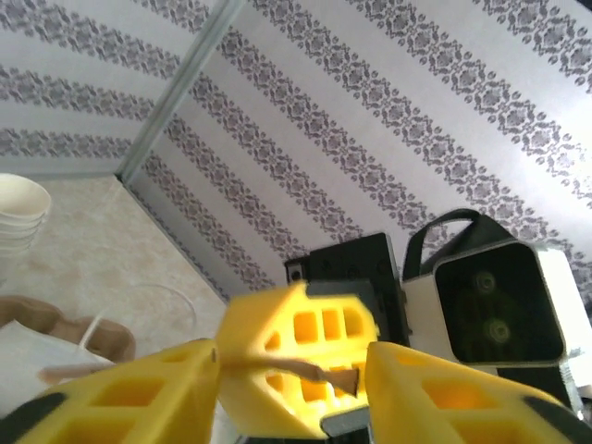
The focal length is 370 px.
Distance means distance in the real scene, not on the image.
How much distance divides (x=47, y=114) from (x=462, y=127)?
85.5 centimetres

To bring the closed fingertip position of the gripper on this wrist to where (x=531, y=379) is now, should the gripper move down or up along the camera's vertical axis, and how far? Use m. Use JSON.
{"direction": "down", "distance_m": 0.021}

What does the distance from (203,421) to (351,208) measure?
77.0 centimetres

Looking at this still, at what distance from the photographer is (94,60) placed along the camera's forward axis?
74.2cm

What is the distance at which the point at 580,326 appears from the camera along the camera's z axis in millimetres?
124

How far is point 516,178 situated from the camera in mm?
697

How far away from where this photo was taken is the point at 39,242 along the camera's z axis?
70.1 cm

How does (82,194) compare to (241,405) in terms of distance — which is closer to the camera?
(241,405)

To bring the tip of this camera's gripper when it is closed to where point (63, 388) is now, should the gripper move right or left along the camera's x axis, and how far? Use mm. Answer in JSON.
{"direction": "left", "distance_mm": 42}

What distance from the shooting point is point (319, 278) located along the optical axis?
0.192m

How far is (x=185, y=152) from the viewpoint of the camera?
0.990 m

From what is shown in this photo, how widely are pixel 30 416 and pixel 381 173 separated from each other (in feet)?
2.591

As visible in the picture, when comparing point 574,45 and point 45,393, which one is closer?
point 45,393

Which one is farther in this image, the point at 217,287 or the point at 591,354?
the point at 217,287

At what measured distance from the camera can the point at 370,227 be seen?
82.5 cm

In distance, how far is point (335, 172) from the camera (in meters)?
0.836

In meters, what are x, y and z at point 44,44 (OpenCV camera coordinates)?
(-0.441, -0.325, 0.648)

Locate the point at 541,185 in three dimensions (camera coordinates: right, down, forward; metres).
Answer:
(0.478, -0.075, 0.684)

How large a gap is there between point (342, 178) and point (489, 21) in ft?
1.332

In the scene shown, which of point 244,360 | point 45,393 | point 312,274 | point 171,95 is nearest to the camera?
point 45,393

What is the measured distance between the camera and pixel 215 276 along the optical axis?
101.3 cm

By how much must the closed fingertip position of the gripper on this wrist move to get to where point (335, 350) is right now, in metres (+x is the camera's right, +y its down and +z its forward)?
(0.015, 0.009, 0.033)

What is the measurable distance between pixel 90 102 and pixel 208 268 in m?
0.501

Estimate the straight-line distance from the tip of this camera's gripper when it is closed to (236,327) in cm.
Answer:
3.3

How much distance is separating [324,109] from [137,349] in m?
0.630

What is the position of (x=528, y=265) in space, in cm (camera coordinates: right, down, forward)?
(8.4, 1.4, 12.7)

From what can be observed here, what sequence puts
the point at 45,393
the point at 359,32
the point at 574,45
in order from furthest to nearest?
the point at 359,32 > the point at 574,45 > the point at 45,393
